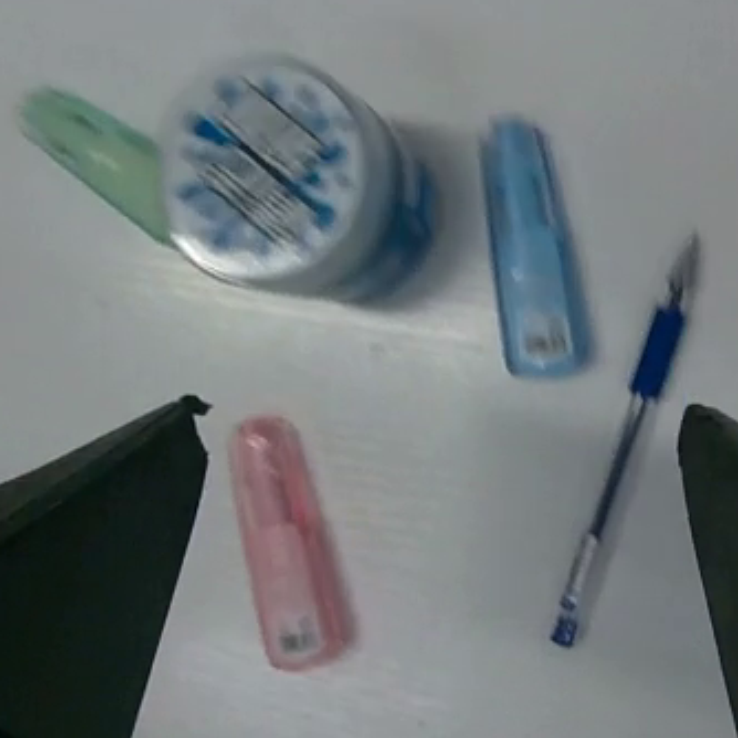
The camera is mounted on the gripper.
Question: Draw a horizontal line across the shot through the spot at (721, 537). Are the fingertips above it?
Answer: Yes

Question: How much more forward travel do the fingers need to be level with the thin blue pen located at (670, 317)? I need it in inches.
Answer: Approx. 3.7 inches

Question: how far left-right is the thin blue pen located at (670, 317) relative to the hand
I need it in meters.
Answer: Right by 0.068 meters

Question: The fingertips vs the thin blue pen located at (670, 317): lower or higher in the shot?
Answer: Lower

